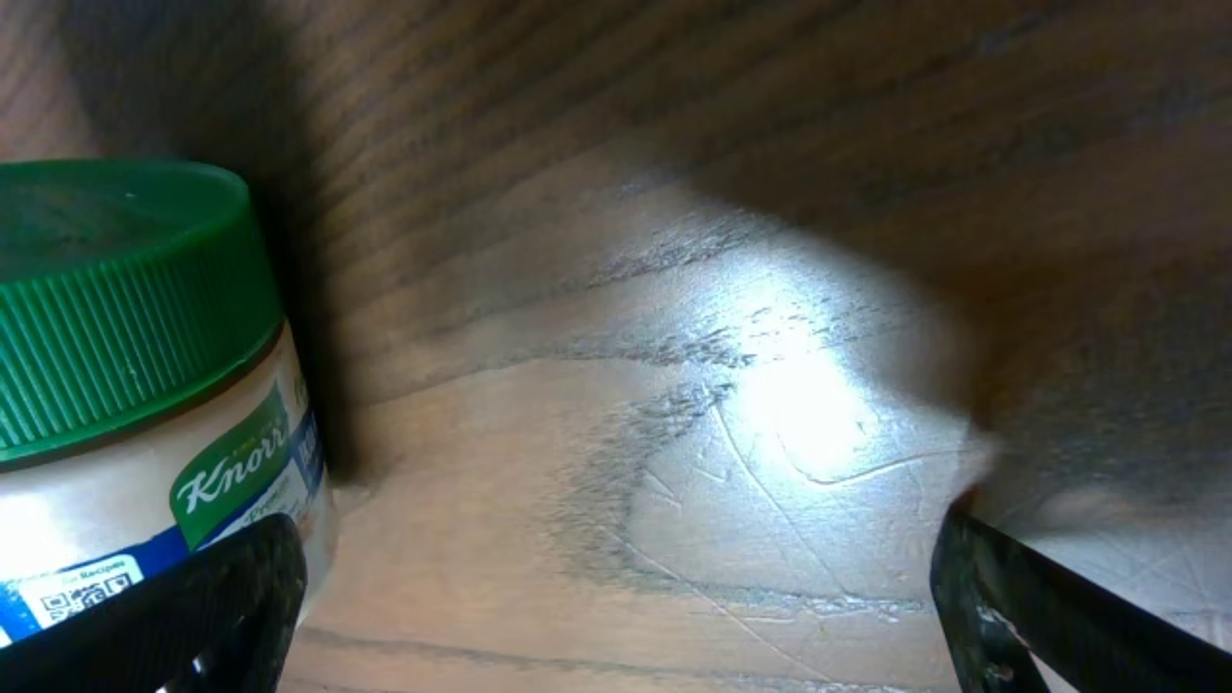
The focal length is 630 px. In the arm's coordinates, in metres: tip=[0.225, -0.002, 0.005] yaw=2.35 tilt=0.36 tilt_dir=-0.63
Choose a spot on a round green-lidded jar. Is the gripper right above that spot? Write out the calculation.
Round green-lidded jar: at (160, 445)
Going straight down, the gripper lands at: (651, 485)
Offset right in the picture ≈ -0.058 m
Offset up in the picture ≈ 0.022 m
Picture right, in the arm's axes = (cos(yaw), sin(yaw)) = (cos(2.35), sin(2.35)) = (-0.703, 0.711)
Picture up, in the arm's axes = (-sin(yaw), cos(yaw)) = (-0.711, -0.703)
Move = offset right * picture right + offset up * picture up = -0.058 * (-0.703, 0.711) + 0.022 * (-0.711, -0.703) = (0.025, -0.057) m
New position = tip + move = (0.225, -0.002) + (0.025, -0.057) = (0.250, -0.059) m
Distance to move = sqrt(0.025^2 + (-0.057)^2) = 0.062 m
Lined up (within 0.02 m)? 0.062 >= 0.02, so no
